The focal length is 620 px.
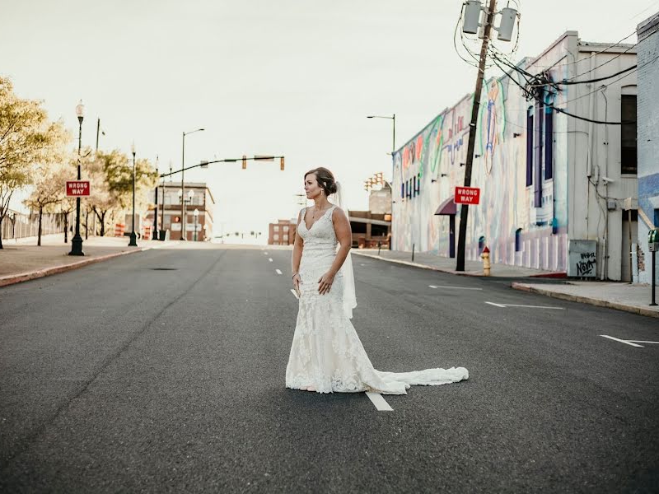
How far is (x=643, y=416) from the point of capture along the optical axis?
4880mm

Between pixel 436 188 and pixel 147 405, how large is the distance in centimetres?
3556

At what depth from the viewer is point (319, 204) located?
18.1 ft

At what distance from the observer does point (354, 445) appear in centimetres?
403

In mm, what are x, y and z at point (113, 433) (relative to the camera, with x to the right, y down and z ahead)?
(-1443, 1245, 4147)

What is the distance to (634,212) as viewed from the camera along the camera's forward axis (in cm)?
2224

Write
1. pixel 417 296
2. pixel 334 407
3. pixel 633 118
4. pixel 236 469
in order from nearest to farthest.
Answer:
pixel 236 469 < pixel 334 407 < pixel 417 296 < pixel 633 118

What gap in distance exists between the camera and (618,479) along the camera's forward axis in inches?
140

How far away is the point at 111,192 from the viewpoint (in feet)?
176

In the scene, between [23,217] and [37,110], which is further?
[23,217]

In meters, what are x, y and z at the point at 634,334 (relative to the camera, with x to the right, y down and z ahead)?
(4.67, 1.34, 9.62)

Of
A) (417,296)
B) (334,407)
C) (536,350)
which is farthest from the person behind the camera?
(417,296)

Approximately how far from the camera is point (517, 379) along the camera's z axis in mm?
6129

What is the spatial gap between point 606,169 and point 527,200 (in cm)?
400

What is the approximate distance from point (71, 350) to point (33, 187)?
28.8 meters

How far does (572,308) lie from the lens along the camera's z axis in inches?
524

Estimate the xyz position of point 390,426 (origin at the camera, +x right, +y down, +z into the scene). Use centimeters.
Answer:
(44, 128, 446)

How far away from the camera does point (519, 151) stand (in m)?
26.4

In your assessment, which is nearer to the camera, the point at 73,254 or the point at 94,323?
the point at 94,323

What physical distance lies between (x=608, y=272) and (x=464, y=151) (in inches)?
535

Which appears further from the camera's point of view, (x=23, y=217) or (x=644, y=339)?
(x=23, y=217)

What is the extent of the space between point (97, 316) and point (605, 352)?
7298 millimetres

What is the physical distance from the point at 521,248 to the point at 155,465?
24438 mm
